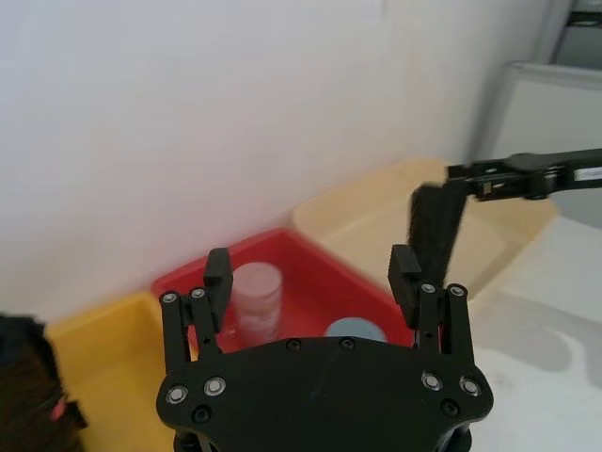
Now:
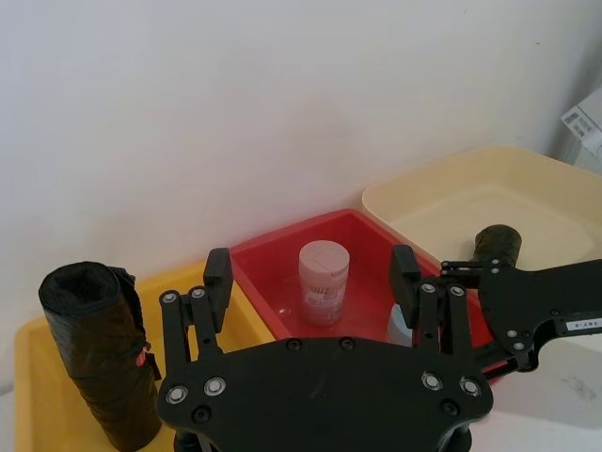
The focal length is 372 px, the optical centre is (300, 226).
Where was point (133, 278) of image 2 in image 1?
[41, 326]
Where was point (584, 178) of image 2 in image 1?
hidden
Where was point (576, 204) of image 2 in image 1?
[488, 211]
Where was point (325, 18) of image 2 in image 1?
[243, 46]
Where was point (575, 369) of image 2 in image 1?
[493, 364]
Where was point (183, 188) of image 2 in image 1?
[104, 220]
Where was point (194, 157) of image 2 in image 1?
[113, 188]
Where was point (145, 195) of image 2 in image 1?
[60, 230]
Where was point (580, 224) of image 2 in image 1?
[494, 228]
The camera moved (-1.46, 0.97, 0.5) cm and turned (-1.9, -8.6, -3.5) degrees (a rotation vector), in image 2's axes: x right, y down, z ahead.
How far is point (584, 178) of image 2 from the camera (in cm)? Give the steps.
In image 1: hidden, so can't triangulate
Depth by eye ≈ 56.9 cm
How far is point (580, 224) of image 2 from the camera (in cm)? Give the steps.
In image 1: (494, 228)
Lens distortion: small
Corrected for the turn = (494, 228) rotated by (1.9, 8.6, 3.5) degrees = (571, 230)
Parallax in x = 571 - 580 = -9 px, too small to triangulate
Depth by eye ≈ 59.0 cm
